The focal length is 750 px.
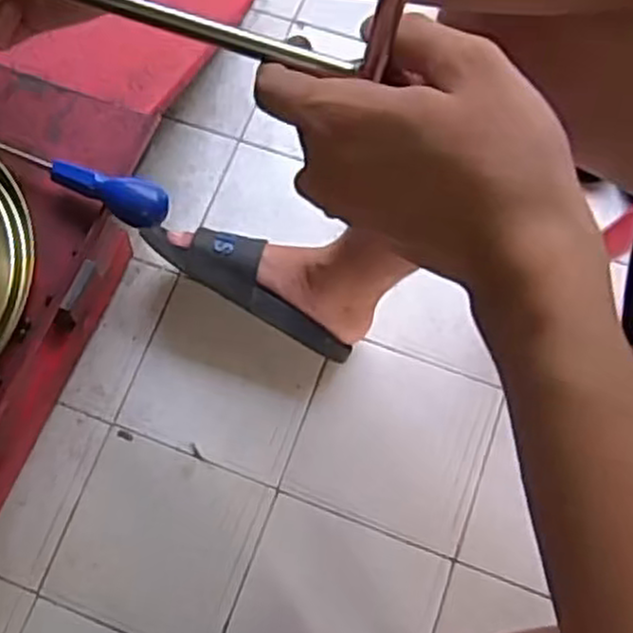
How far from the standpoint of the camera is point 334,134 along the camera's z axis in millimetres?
287

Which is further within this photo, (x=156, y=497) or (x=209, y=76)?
(x=209, y=76)

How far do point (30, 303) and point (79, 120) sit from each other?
0.530 ft

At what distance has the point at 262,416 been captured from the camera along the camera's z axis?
850 mm

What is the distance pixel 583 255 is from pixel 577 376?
0.041 m

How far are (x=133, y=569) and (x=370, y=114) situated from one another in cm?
64.0

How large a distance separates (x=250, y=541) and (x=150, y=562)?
111mm

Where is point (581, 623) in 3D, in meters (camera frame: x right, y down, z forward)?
(0.085, 0.102, 0.260)

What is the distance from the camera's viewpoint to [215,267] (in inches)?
31.27

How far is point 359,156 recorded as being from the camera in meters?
0.284

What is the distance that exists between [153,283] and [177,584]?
13.74 inches

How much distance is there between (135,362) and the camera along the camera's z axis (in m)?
0.851

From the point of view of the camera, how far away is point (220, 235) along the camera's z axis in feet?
2.663

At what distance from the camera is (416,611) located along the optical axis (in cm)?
78.1

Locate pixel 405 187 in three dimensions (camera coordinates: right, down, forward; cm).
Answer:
(3.0, -4.6, 28.2)

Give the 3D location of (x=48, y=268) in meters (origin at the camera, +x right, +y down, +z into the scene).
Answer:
(-0.199, -0.035, 0.536)

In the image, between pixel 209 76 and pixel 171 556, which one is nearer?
pixel 171 556

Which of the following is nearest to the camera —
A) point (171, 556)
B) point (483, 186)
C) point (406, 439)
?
point (483, 186)

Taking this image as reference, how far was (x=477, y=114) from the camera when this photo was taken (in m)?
0.274

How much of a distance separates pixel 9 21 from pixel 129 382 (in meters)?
0.544

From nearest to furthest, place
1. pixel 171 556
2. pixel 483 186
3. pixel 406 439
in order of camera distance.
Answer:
pixel 483 186 → pixel 171 556 → pixel 406 439

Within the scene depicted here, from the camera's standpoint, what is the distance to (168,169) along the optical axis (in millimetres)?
951
